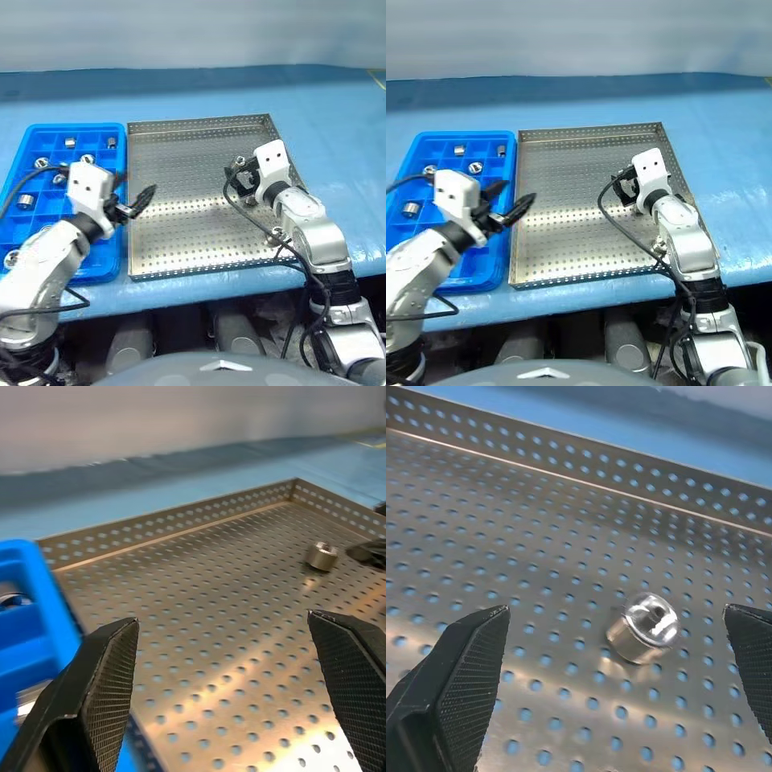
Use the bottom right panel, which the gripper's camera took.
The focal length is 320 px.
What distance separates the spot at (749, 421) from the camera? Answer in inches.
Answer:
It's roughly 18.9 inches from the lens.
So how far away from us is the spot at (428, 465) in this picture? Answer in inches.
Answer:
It's roughly 10.6 inches from the lens.
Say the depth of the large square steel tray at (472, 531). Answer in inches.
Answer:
I'd estimate 9.0 inches.
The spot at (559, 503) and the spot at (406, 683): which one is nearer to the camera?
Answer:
The spot at (406, 683) is closer.
